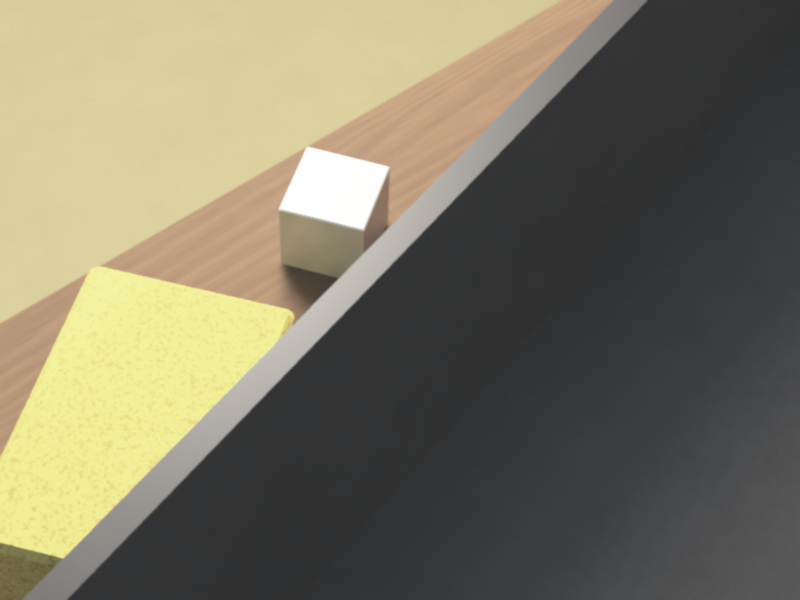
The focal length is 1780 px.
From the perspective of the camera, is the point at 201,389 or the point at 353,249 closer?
the point at 201,389

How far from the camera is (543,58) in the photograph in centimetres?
66.1

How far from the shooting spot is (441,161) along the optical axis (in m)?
0.628

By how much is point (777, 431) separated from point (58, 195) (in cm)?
94.1

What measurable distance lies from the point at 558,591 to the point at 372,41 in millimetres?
1047

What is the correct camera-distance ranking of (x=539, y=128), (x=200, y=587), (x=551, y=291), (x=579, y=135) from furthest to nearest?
1. (x=551, y=291)
2. (x=579, y=135)
3. (x=539, y=128)
4. (x=200, y=587)

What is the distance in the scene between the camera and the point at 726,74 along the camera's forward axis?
0.616 m

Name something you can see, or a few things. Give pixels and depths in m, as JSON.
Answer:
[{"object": "cube", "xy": [332, 212], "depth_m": 0.575}]

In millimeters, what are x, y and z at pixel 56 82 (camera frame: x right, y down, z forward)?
(-286, -181, 1481)

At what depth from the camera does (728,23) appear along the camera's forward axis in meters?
0.587

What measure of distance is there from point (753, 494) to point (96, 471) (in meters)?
0.199

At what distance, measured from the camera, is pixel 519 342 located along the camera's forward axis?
57.2 cm

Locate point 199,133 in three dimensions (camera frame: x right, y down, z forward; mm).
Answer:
(-164, -136, 1451)

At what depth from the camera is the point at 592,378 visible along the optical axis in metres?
0.569

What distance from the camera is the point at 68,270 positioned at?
1.361m

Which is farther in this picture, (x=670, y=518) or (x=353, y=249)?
(x=353, y=249)

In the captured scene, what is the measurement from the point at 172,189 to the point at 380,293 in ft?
3.227

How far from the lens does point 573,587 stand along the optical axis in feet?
1.716
